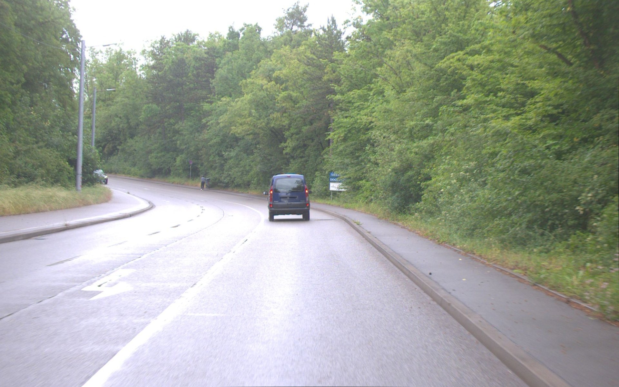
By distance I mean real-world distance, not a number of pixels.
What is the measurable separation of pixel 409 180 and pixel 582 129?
1442cm

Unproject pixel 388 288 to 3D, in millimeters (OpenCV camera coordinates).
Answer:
(1157, 1406, 15809)

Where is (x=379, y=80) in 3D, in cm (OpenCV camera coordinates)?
(411, -614, 6287)

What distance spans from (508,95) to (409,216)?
422 inches

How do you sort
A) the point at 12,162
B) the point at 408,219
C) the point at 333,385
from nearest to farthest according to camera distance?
1. the point at 333,385
2. the point at 408,219
3. the point at 12,162

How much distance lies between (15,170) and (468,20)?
20.9 metres

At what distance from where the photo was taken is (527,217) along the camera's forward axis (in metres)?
21.9

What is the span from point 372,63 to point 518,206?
139 feet

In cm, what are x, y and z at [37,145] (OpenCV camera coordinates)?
(-1304, -212, 5340)

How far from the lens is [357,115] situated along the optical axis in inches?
2498

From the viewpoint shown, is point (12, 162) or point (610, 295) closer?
point (610, 295)

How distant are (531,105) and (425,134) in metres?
16.2

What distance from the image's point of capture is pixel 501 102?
27.0m

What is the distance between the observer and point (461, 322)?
11.9 metres

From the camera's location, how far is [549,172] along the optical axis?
66.2ft

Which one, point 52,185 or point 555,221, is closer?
point 555,221

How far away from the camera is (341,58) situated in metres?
74.3

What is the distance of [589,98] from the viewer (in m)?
21.8

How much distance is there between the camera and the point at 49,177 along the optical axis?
168 feet

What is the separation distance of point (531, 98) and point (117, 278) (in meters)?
13.3

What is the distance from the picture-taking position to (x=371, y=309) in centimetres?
1316

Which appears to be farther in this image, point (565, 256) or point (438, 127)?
point (438, 127)

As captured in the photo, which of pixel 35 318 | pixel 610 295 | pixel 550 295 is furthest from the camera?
pixel 550 295
